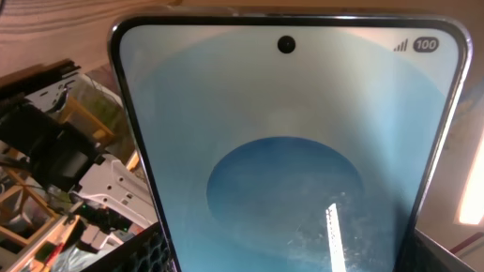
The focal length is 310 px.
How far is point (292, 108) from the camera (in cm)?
6.9
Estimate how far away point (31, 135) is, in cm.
43.1
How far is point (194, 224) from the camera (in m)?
0.09
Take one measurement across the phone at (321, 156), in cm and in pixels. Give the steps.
True size ≈ 7.4 cm
Opposite edges: (141, 156), (437, 156)
Size in pixels = 437 - 141 = 296 px
